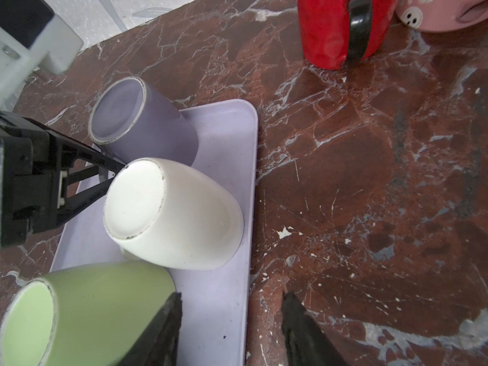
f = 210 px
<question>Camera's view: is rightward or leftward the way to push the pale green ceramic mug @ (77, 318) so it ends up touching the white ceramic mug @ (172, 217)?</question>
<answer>Rightward</answer>
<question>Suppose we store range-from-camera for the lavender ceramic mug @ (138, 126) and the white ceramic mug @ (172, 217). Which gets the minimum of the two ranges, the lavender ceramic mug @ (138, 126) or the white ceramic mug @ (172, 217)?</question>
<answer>The white ceramic mug</answer>
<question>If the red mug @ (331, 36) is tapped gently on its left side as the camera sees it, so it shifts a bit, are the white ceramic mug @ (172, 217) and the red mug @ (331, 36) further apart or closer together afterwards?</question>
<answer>Further apart</answer>
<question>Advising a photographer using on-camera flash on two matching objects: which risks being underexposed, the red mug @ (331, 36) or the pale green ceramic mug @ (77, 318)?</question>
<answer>The red mug</answer>
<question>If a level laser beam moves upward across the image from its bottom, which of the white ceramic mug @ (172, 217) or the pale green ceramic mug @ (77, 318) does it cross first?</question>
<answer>The pale green ceramic mug</answer>
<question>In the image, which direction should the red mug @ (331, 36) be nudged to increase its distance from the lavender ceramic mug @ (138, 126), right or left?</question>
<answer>Right</answer>
